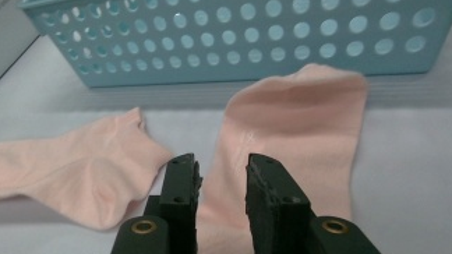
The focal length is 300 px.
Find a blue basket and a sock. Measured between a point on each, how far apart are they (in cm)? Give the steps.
Blue basket: at (136, 41), depth ≈ 21.9 cm
Sock: at (85, 170), depth ≈ 20.9 cm
Difference across the image ≈ 9.9 cm
Depth difference = 21.9 - 20.9 = 1.0 cm
Total distance = √(difference across the image² + depth difference²) = √(9.9² + 1.0²) = 10.0 cm
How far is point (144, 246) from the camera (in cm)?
6.4
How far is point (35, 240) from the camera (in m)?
0.18
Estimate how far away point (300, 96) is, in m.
0.17
